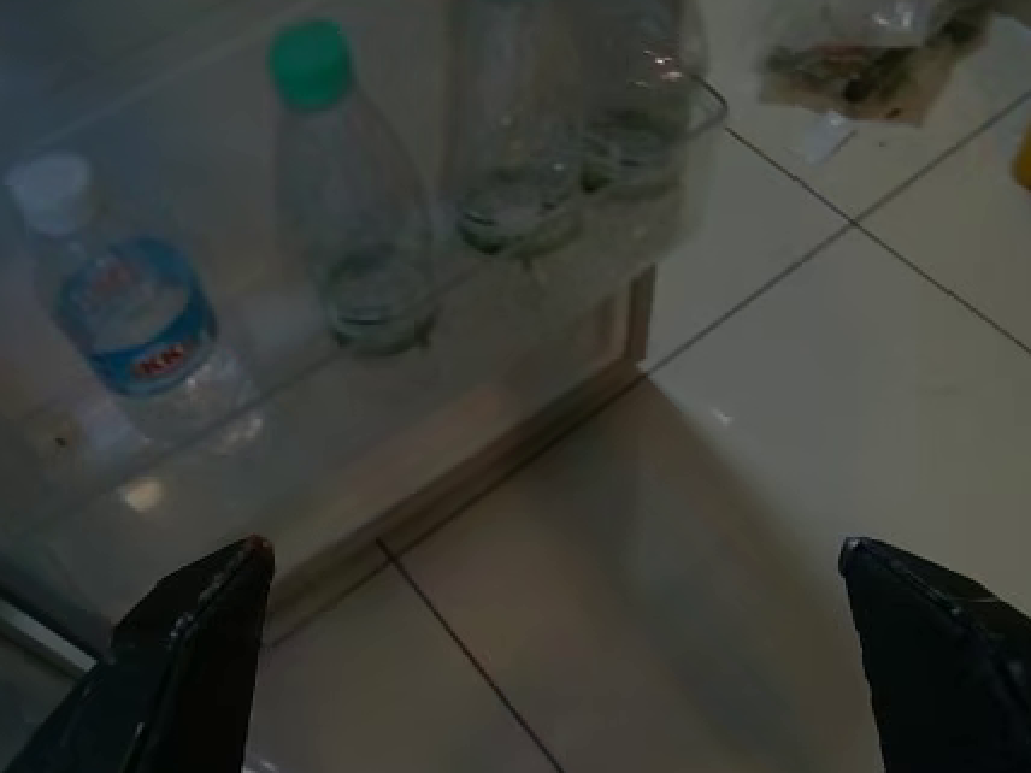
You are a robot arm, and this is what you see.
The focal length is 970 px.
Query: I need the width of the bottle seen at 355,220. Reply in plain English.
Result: It measures about 5.9 cm.
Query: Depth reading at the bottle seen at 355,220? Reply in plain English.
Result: Its depth is about 38.7 cm.
